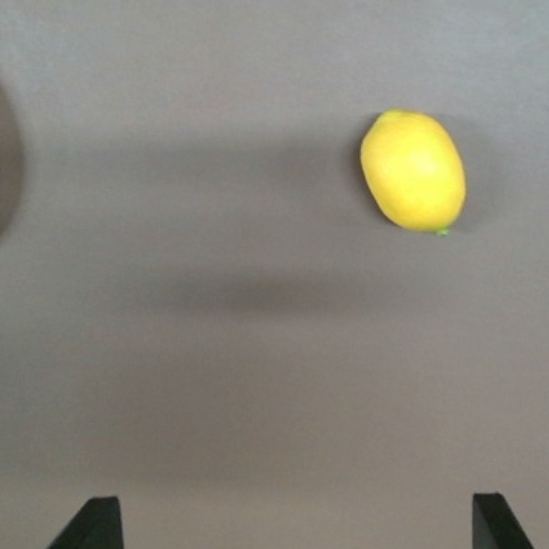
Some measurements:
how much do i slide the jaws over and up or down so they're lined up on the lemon 5.7 cm to the right / 11.1 cm up
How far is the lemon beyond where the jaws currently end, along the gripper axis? 20.8 cm
